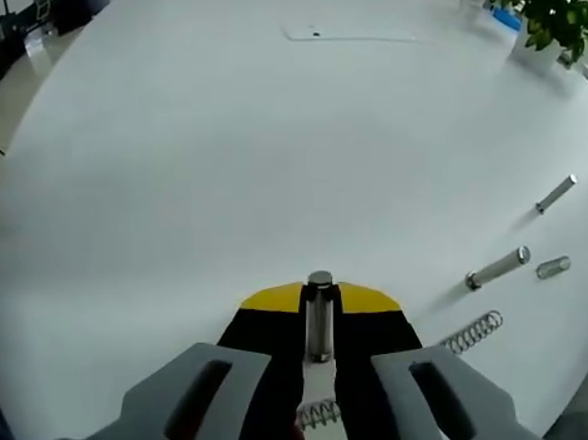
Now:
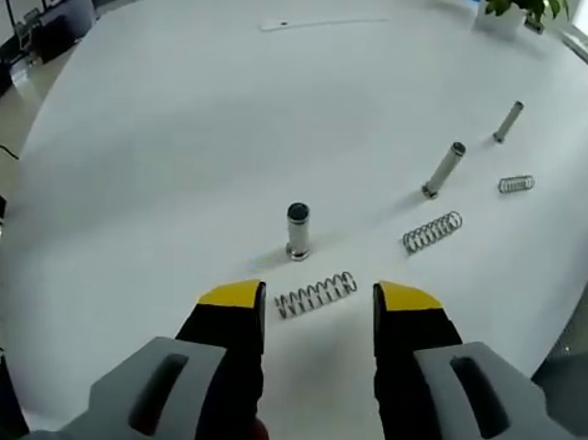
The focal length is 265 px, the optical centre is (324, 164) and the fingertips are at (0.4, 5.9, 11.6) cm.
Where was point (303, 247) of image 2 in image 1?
[323, 349]
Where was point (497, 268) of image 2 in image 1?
[524, 365]
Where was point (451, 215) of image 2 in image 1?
[491, 315]
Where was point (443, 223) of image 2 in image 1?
[484, 325]
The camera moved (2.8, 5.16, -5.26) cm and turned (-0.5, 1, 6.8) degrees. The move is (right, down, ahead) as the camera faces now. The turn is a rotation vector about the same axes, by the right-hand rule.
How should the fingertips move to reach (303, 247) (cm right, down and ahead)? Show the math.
In image 1: (323, 349)
Lens distortion: too large to triangulate
Depth ≈ 16.4 cm
Right of the camera ≈ -1.3 cm
Down from the camera ≈ 5.4 cm
Offset = (right, down, depth) - fingertips = (-1.3, 5.4, 16.4) - (0.4, 5.9, 11.6) = (-1.7, -0.5, 4.8) cm
Between the fingers? no
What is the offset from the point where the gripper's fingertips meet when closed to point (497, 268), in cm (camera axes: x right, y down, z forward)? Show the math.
In image 1: (524, 365)
Lens distortion: too large to triangulate
Depth ≈ 17.6 cm
Right of the camera ≈ 14.7 cm
Down from the camera ≈ 8.9 cm
Offset = (right, down, depth) - fingertips = (14.7, 8.9, 17.6) - (0.4, 5.9, 11.6) = (14.3, 3.0, 6.0) cm
Between the fingers? no
